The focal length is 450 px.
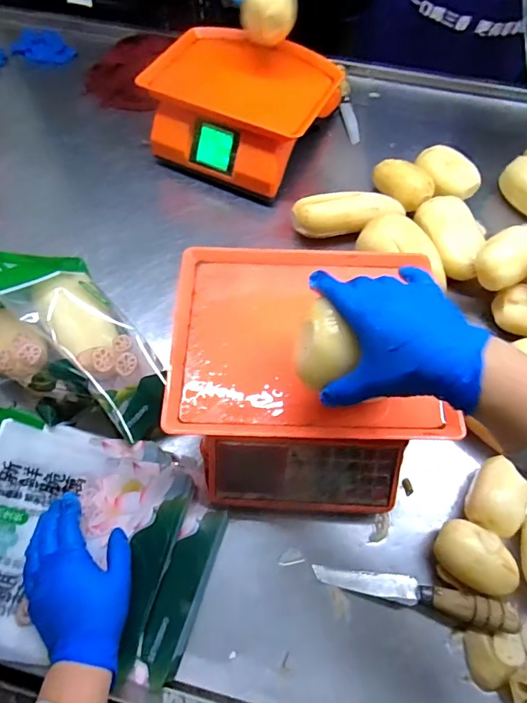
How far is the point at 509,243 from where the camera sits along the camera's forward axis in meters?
0.60

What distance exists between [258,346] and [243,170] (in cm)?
37.4

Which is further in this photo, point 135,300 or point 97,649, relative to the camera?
point 135,300

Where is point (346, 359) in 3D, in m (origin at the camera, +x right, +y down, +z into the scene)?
(0.067, 0.006, 0.367)

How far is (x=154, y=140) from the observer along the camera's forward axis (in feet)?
2.54

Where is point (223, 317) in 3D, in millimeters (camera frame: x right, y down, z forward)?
(-45, -38, 518)

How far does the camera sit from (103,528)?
492 millimetres

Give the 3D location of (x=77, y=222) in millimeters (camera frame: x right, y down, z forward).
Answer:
(-311, -217, 758)

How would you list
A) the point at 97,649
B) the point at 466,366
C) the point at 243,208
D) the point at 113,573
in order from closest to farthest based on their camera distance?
the point at 466,366 < the point at 97,649 < the point at 113,573 < the point at 243,208

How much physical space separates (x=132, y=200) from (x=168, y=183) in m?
0.07

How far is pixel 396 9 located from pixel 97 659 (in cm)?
122.3

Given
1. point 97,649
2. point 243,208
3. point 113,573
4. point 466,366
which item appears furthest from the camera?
point 243,208

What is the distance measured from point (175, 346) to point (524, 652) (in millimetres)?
483

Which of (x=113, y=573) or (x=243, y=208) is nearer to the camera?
(x=113, y=573)

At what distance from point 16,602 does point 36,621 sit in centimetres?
4.2

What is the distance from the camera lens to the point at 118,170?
825 mm

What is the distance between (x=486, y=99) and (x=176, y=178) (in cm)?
67.6

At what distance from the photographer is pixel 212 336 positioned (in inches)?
19.90

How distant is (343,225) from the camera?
26.83 inches

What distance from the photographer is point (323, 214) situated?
0.67m

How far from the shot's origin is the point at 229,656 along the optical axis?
457 mm

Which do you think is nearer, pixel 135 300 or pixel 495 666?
pixel 495 666

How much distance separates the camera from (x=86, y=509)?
1.647 ft
